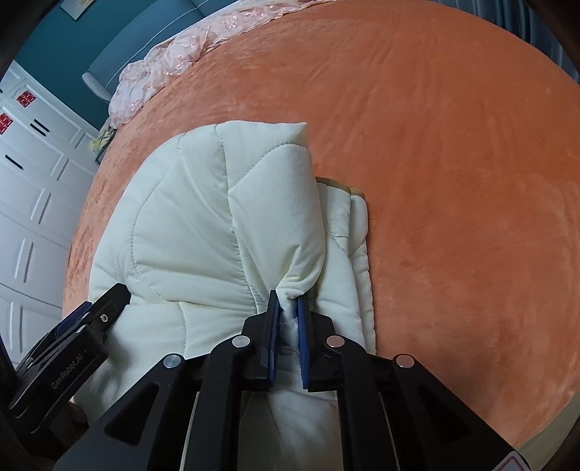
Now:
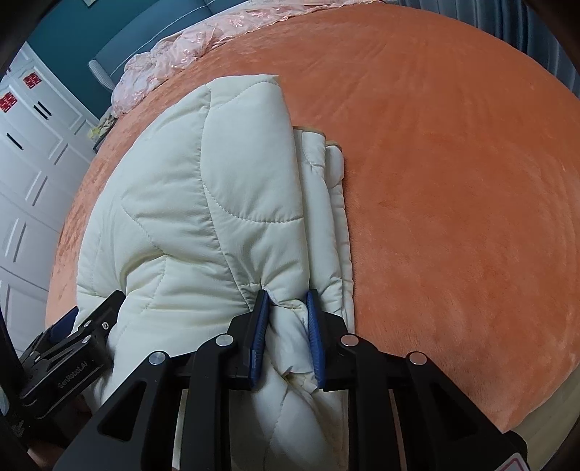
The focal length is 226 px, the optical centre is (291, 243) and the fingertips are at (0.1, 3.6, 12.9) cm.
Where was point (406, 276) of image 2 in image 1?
[423, 345]
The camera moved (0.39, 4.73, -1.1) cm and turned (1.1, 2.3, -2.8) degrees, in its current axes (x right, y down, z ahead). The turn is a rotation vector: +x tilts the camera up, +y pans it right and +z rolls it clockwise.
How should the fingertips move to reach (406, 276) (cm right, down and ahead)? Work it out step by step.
Same point in image 1: (423, 345)
Lens distortion: too large to triangulate
Depth by eye ≈ 12.1 cm
Right of the camera ≈ 6.8 cm
Down from the camera ≈ 2.0 cm
Offset = (right, down, depth) - fingertips = (6.8, 2.0, 12.1) - (0.1, 3.6, 12.9) = (6.7, -1.6, -0.8) cm
Between the fingers? no
